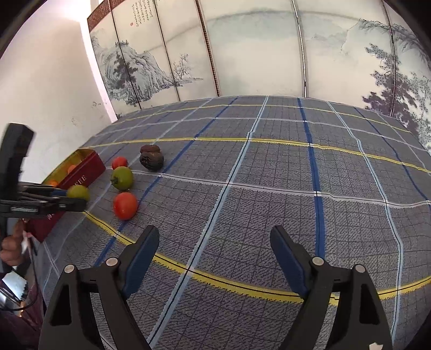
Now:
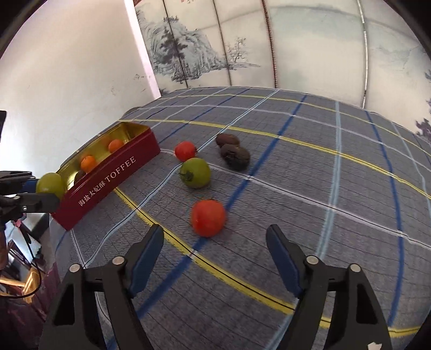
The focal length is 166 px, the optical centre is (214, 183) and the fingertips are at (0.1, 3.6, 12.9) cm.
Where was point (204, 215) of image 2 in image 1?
[120, 204]
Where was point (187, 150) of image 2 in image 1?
[120, 163]
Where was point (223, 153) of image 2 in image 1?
[140, 159]
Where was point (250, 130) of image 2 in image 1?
[173, 138]
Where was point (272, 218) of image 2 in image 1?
[173, 200]
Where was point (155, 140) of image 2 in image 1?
[100, 160]
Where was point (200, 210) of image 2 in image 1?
[116, 201]
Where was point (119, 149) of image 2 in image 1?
[73, 170]
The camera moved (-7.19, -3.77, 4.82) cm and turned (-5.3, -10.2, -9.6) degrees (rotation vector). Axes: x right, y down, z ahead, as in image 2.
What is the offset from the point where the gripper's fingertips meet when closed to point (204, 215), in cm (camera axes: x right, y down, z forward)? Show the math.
Match in image 1: (120, 204)
Lens distortion: too large to triangulate
Estimated depth ≈ 14.3 cm
Right of the camera = (x − centre x) × depth ÷ focal length = (204 − 214) × 14.3 ÷ 166 = -0.9 cm
Down from the camera = (y − centre y) × depth ÷ focal length = (215 − 183) × 14.3 ÷ 166 = 2.8 cm
From the fingertips = (right, down, depth) − fingertips = (-0.9, 2.8, 14.3) − (0.1, 3.6, 12.9) = (-1.0, -0.8, 1.4) cm
Is that point where the fingertips would close? no
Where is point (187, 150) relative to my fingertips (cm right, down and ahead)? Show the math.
Match in image 1: (120, 163)
Lens distortion: too large to triangulate
Estimated depth ≈ 23.3 cm
Right of the camera ≈ -4.0 cm
Down from the camera ≈ -4.7 cm
From the fingertips = (right, down, depth) − fingertips = (-4.0, -4.7, 23.3) − (0.1, 3.6, 12.9) = (-4.1, -8.3, 10.4) cm
Is that point where the fingertips would close? no
